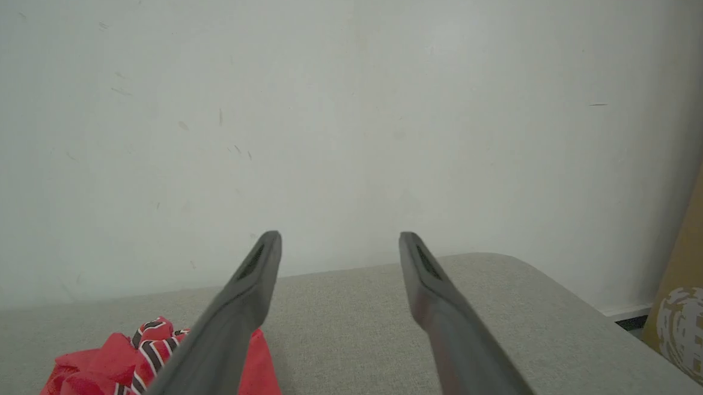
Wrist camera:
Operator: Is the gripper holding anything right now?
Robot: No, there is nothing between the two fingers.
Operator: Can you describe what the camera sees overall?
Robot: Two grey gripper fingers reach over a grey tabletop that stands against a pale, scuffed wall. A crumpled red cloth item with black and white stripes lies at the lower left. Part of a brown box with a pale printed design shows at the right edge.
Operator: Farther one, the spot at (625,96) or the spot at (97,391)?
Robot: spot at (625,96)
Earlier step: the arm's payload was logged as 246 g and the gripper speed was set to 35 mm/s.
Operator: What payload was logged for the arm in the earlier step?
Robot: 246 g
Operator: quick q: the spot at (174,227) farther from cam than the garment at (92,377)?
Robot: Yep
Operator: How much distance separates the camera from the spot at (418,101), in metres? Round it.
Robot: 0.52
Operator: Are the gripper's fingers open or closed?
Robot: The fingers are open, with a clear gap between them.
